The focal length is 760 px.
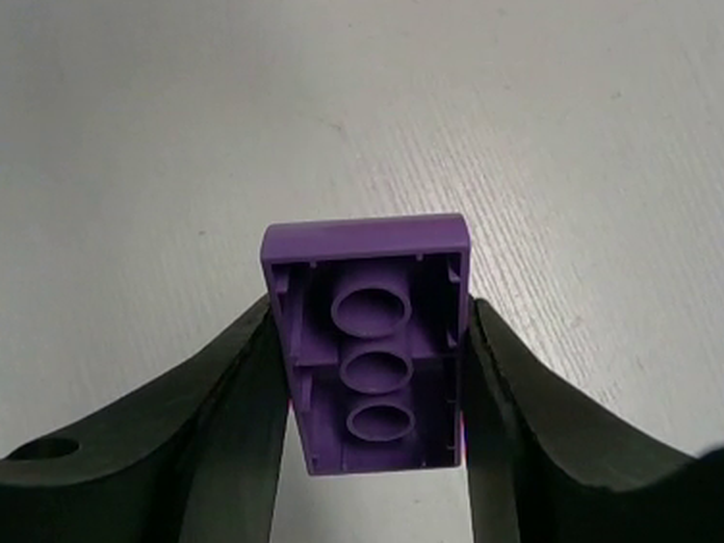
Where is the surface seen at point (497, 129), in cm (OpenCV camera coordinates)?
(6.5, -6.7, 35.3)

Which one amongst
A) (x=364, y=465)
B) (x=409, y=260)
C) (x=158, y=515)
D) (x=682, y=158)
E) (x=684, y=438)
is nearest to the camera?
(x=158, y=515)

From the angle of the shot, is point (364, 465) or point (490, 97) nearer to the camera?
point (364, 465)

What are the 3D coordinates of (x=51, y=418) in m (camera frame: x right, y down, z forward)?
(-0.131, 0.062, 0.329)

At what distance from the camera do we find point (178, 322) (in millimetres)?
337

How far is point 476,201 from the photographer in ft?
1.135

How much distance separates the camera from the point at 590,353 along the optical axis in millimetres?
331

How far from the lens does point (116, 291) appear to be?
1.115 ft

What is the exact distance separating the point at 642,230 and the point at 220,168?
0.197m

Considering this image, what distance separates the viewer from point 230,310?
13.28 inches

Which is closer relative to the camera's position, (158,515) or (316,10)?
(158,515)

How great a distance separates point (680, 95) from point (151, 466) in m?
0.349

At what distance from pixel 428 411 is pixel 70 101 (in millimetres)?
277

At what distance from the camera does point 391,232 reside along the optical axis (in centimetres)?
12.0

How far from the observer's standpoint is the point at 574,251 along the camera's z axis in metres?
0.340

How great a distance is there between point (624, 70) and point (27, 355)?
1.000 feet

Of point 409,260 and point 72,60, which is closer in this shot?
point 409,260

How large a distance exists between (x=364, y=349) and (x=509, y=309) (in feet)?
0.695

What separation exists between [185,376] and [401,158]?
26.0cm

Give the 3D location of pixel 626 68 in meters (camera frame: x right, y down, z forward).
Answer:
(0.130, -0.100, 0.359)

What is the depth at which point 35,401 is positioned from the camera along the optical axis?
1.085ft

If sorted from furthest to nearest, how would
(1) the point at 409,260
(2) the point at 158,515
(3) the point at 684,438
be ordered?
1. (3) the point at 684,438
2. (1) the point at 409,260
3. (2) the point at 158,515

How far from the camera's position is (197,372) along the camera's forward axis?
0.344 ft
